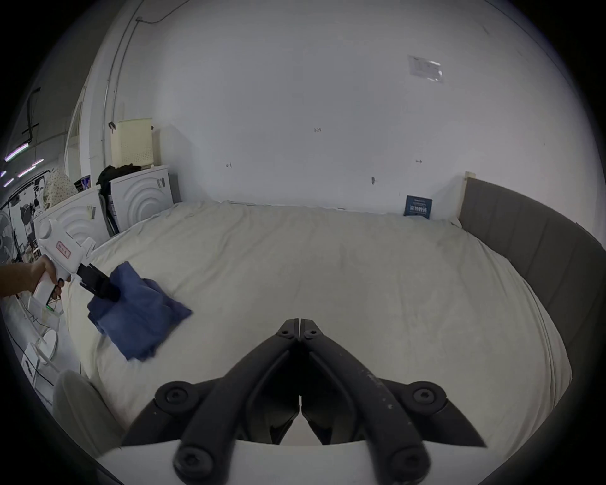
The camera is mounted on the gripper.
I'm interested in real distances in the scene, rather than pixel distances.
pixel (183, 355) distance from pixel (364, 243): 60.0 cm
pixel (240, 230) distance from pixel (411, 223): 81.3 cm
pixel (332, 297) distance from pixel (412, 327): 18.6 cm
